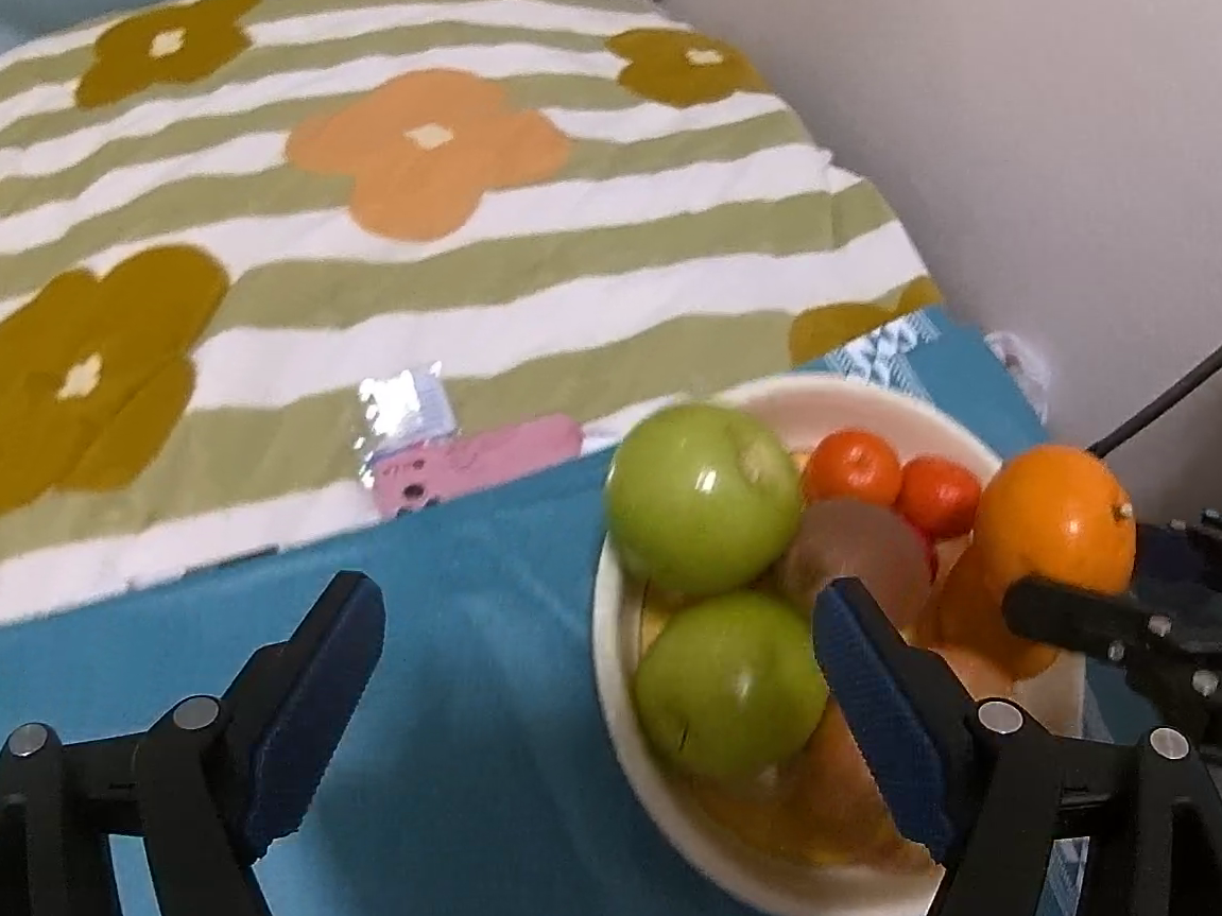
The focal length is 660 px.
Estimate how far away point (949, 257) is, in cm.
80.1
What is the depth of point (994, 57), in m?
0.624
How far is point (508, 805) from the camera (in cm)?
16.9
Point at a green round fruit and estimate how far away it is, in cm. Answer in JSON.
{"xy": [702, 489], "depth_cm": 15.4}
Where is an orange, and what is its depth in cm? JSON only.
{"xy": [1056, 513], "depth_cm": 14.9}
